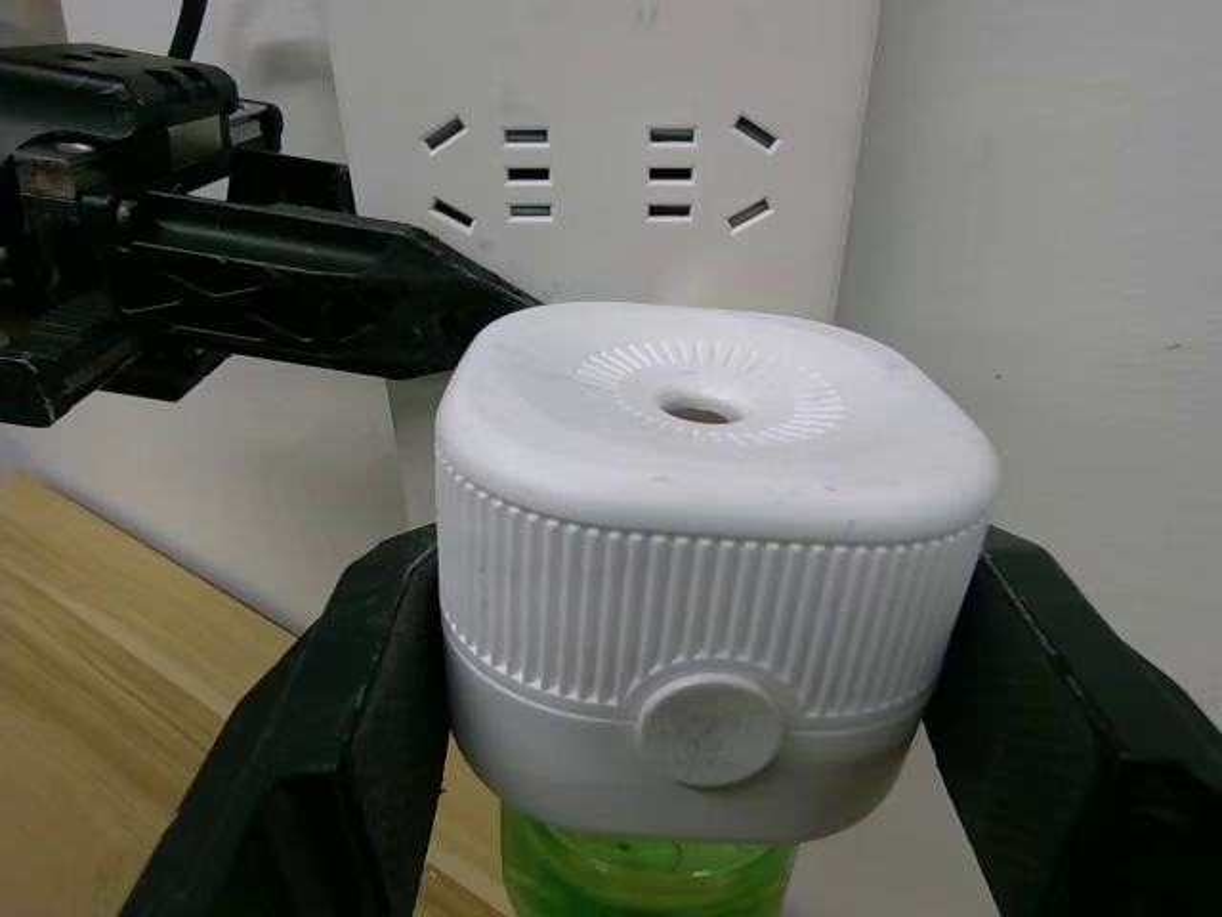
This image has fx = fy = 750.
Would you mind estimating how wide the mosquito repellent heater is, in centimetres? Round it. 5 centimetres
